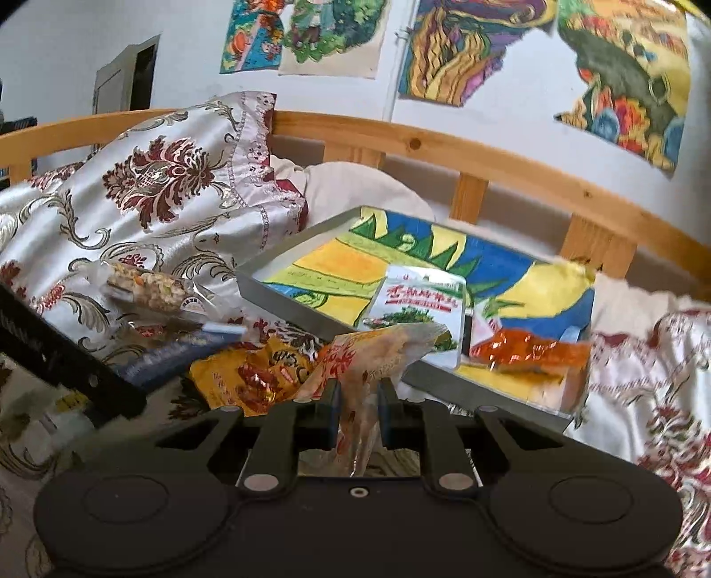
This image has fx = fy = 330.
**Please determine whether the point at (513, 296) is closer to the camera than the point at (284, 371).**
No

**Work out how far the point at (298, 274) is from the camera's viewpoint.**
15.8 inches

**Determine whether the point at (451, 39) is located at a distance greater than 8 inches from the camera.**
Yes

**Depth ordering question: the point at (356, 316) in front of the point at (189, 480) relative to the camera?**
No

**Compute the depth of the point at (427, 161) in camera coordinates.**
19.5 inches

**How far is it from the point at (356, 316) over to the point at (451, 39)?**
20.7 inches

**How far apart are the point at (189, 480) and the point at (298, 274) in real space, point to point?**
14.1 inches

